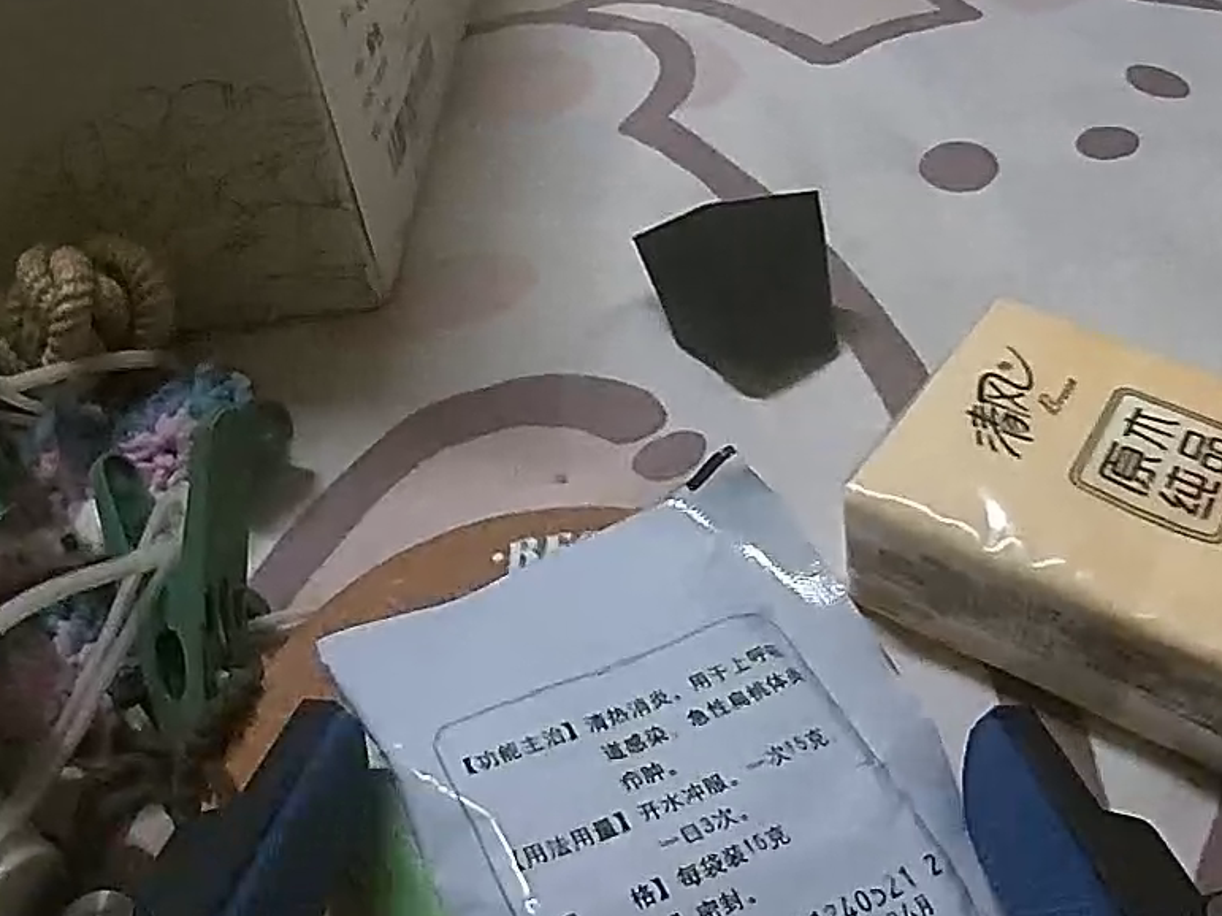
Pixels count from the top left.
**As a diptych made by cutting this image in two, which panel shows the tissue pack, left or right?**
Right

**Which is less likely to get stuck when fed through a small hole, the black card seen at x=742, y=295 or the pale blue medicine sachet seen at x=710, y=881?**
The black card

**To stop the tissue pack from being pushed sideways into the black card seen at x=742, y=295, which side of the tissue pack should a stopper go on, right or left, as the camera sees it?**
Left

**With a close-up lens at one fixed working distance, which of the black card seen at x=742, y=295 or the pale blue medicine sachet seen at x=710, y=881 would take more scanning to image completely?**
The pale blue medicine sachet

